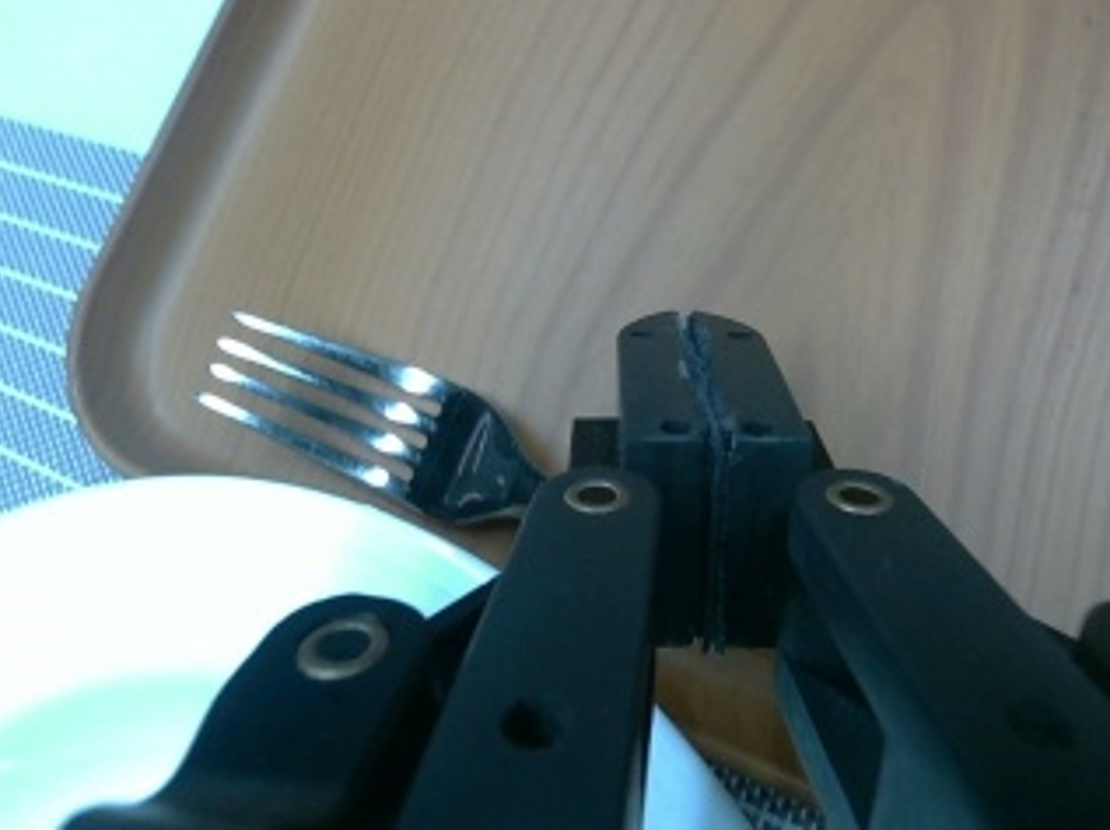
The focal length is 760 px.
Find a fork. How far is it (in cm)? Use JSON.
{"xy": [428, 450], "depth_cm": 13.8}
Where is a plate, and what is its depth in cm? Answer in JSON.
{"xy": [78, 618], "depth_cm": 12.1}
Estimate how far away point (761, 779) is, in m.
0.114
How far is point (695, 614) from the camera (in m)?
0.089
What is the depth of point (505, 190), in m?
0.149
